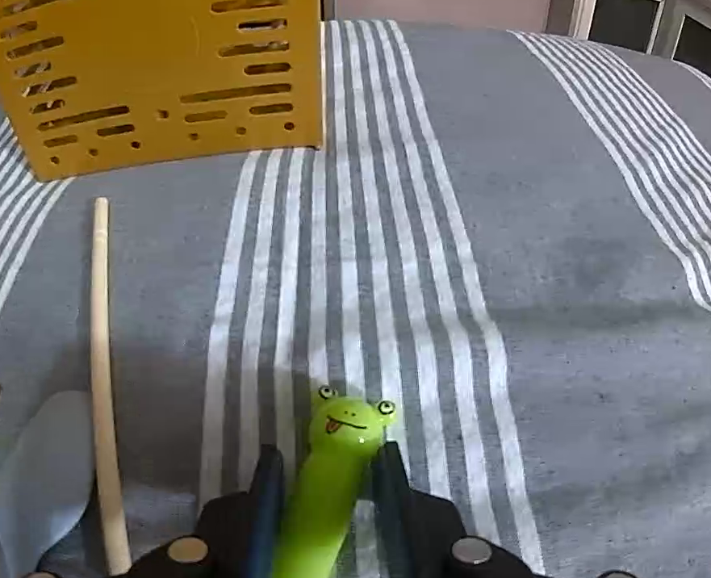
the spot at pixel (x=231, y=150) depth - 225 mm.
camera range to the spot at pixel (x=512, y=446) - 127 mm.
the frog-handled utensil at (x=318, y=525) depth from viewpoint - 103 mm.
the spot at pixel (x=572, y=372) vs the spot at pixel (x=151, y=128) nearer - The spot at pixel (x=572, y=372).
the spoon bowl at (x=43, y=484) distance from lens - 111 mm.
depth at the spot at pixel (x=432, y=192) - 199 mm.
